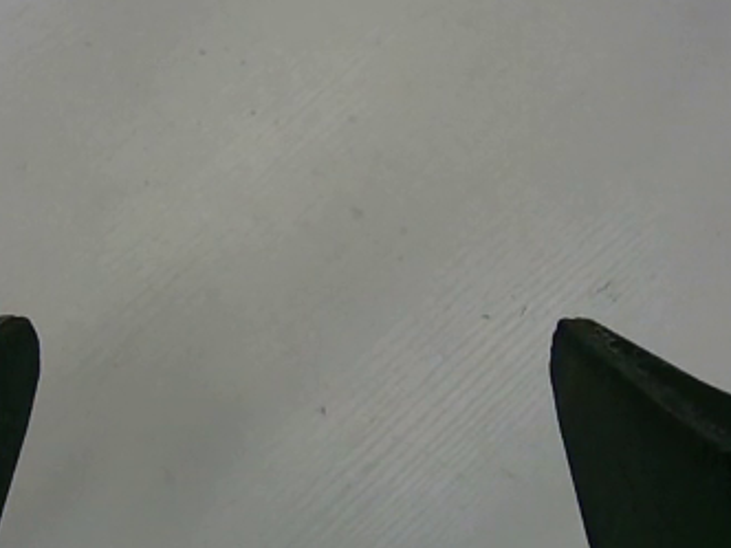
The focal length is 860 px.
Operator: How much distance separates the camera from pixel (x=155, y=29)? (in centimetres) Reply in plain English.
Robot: Roughly 32.9 cm.
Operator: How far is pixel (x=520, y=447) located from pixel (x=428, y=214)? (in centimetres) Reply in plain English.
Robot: Close to 9.9 cm.
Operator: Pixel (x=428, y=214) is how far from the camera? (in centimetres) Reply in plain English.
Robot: Roughly 34.8 cm.
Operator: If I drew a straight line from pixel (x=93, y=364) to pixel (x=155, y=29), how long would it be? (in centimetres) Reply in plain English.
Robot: About 13.1 cm apart.
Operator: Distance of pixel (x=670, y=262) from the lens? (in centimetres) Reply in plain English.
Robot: Approximately 37.2 cm.
